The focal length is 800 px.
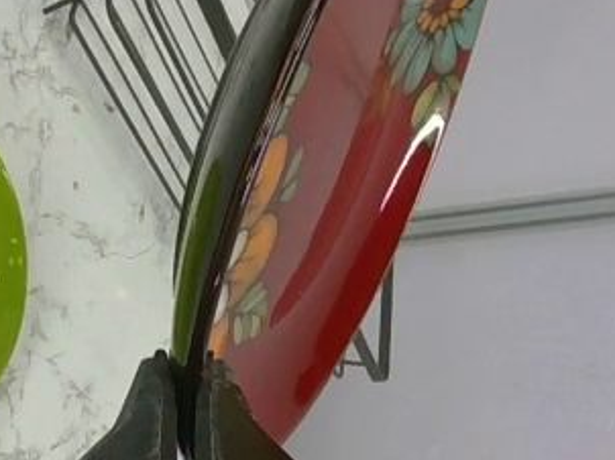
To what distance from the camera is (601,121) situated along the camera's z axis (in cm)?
83.1

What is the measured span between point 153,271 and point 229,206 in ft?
1.425

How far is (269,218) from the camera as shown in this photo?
0.172 m

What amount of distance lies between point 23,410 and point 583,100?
633 millimetres

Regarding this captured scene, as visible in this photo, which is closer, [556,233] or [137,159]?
[137,159]

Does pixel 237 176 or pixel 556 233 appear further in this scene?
pixel 556 233

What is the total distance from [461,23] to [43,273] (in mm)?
272

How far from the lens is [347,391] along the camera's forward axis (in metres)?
0.810

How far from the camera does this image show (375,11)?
189 mm

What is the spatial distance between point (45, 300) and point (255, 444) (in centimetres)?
34.0

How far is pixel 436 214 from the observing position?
0.932m

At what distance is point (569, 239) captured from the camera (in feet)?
2.863

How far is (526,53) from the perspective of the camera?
2.606ft

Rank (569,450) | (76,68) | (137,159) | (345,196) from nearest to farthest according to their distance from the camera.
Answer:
(345,196) → (76,68) → (137,159) → (569,450)

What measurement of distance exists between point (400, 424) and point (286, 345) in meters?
0.590

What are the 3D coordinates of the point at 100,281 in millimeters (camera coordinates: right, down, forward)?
(-125, 31, 470)

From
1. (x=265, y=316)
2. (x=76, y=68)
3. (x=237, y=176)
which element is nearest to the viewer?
(x=237, y=176)

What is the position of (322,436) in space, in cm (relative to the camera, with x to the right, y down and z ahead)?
(1.4, 20.2, 77.7)

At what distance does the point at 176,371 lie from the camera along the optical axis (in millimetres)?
128

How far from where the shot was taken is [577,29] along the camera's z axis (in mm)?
772

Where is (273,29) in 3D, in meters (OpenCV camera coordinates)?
(-0.005, -0.029, 0.116)

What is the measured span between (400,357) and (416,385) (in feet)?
0.134

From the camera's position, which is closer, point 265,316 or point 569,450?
point 265,316
